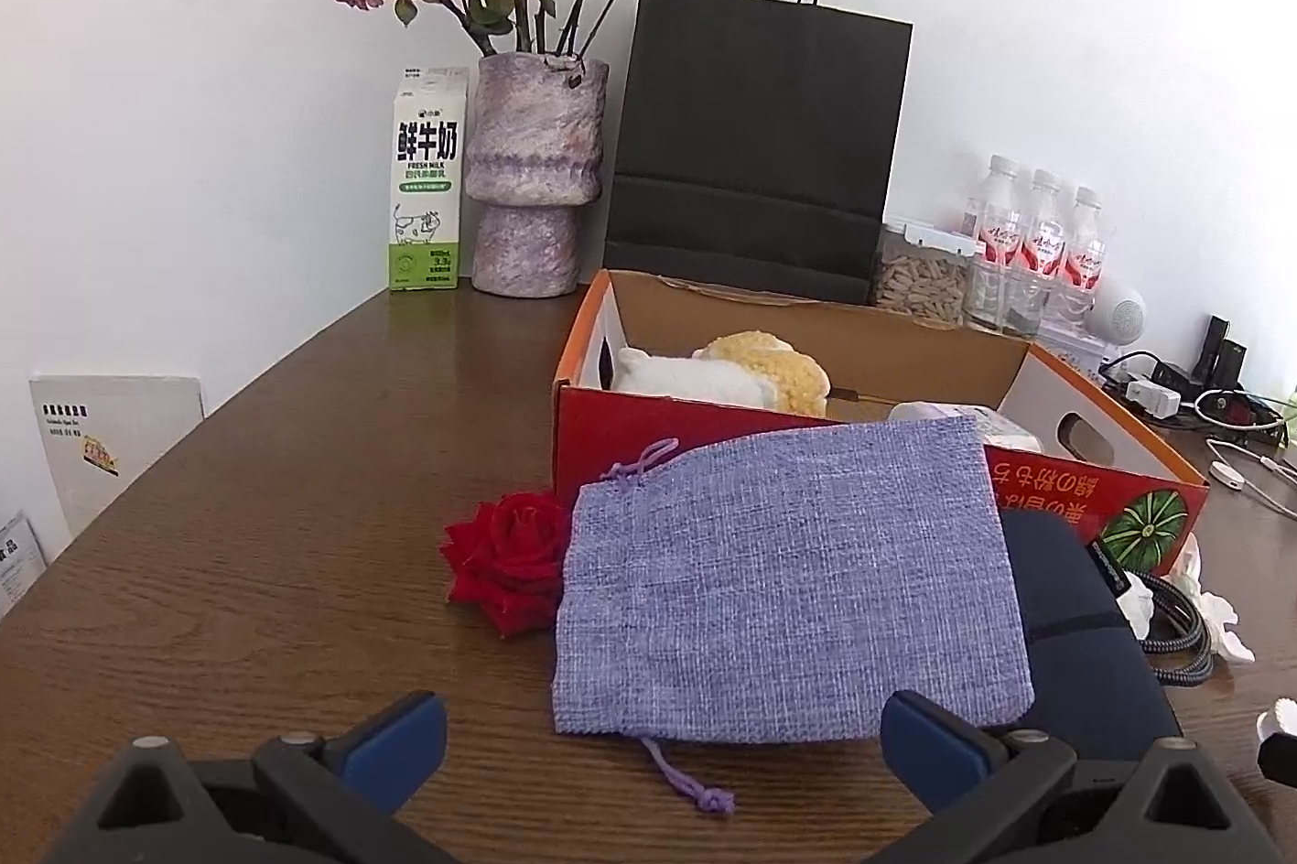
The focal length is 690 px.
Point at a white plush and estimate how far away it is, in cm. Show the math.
Location: (703, 379)
Edges: (615, 368), (776, 388)
Span in pixels = √((776 - 615)² + (388 - 368)²) = 162 px
Actual span ≈ 8.4 cm
Depth = focal length · actual span / span in pixels = 690 · 8.4 / 162 = 35.8 cm
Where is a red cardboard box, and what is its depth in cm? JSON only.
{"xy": [1105, 474], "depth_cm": 26.7}
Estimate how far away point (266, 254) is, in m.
0.704
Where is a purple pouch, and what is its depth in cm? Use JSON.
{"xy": [753, 590], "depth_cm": 20.5}
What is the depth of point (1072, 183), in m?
0.638
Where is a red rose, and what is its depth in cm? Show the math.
Location: (504, 556)
Edges: (495, 625), (510, 495)
Span in pixels = √((510 - 495)² + (625 - 495)²) = 131 px
Actual span ≈ 4.8 cm
Depth = focal length · actual span / span in pixels = 690 · 4.8 / 131 = 25.3 cm
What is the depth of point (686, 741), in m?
0.209
